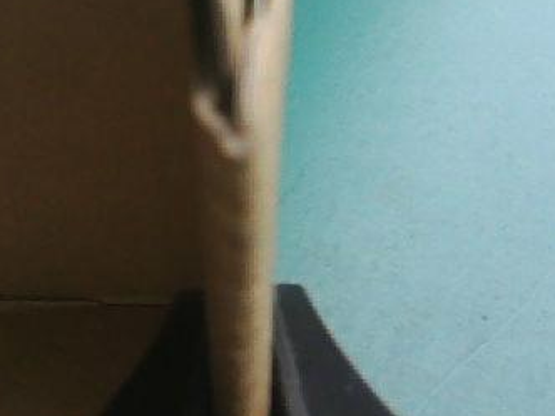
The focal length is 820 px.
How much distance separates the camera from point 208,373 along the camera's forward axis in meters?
0.095

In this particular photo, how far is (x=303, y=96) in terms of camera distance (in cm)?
33.4

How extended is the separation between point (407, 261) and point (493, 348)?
0.040 m

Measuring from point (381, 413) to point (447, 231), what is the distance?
0.225 metres

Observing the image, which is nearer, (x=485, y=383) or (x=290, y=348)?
(x=290, y=348)

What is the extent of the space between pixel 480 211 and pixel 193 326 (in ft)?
0.742

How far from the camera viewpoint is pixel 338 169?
316 mm

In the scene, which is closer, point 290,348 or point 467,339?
point 290,348

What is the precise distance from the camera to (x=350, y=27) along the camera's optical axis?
36.1 cm

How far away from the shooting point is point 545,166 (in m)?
0.330

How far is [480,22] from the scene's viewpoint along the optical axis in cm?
37.4

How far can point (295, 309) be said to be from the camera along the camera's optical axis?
0.112m

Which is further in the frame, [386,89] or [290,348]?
[386,89]

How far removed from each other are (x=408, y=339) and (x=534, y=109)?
0.406ft

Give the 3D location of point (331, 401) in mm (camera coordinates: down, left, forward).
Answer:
(20, -6, 90)

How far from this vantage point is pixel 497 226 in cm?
31.2

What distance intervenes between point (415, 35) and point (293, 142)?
0.282 feet

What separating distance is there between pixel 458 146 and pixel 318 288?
0.089 m

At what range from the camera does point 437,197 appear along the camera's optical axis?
0.315 metres

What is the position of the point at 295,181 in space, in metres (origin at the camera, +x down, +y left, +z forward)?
(-0.010, -0.007, 0.310)

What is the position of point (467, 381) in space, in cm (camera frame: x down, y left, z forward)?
(5.5, -6.0, 27.6)
